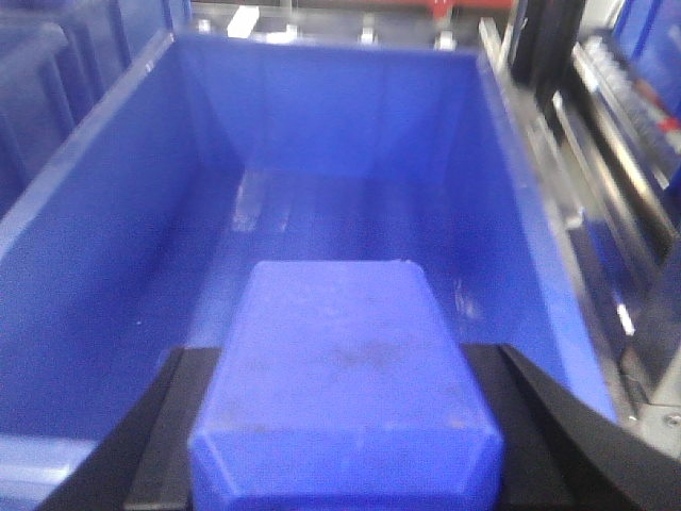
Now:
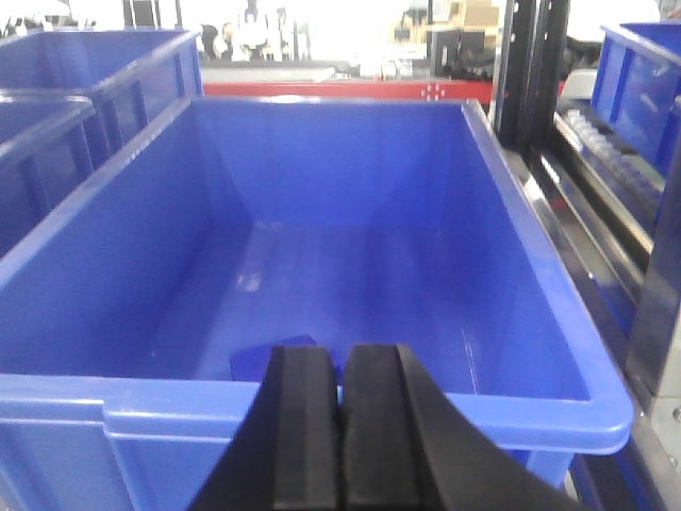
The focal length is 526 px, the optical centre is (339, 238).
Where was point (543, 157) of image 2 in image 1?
[556, 95]
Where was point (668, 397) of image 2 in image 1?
[662, 405]
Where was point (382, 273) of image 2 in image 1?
[379, 236]
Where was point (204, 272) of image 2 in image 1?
[192, 227]
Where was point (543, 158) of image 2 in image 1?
[556, 96]
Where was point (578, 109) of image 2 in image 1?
[600, 36]
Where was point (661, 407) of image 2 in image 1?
[653, 413]
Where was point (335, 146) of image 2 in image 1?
[335, 93]
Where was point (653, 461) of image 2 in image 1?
hidden
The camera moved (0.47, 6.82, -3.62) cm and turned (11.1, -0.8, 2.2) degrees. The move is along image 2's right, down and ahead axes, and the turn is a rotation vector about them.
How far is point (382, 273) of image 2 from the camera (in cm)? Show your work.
In image 1: (379, 236)
Lens distortion: small
Corrected for the turn = (379, 236) rotated by (-11.1, 0.8, -2.2) degrees = (389, 337)
Parallax in y = 337 - 273 = 64 px
Pixels from centre = 337 - 238 = 99 px
Depth = (focal length * move down - pixels from centre * move ahead) / parallax = (526 * 6.82 - 99 * (-3.62)) / 64 = (3587.32 - (-358.38)) / 64 = 3945.7 / 64 = 61.7 cm
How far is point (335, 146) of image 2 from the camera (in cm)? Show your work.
In image 1: (335, 93)
Lens distortion: small
Corrected for the turn = (335, 93) rotated by (-11.1, 0.8, -2.2) degrees = (339, 198)
Parallax in y = 198 - 146 = 52 px
Pixels from centre = 198 - 238 = -40 px
Depth = (focal length * move down - pixels from centre * move ahead) / parallax = (526 * 6.82 - (-40) * (-3.62)) / 52 = (3587.32 - 144.8) / 52 = 3442.52 / 52 = 66.2 cm
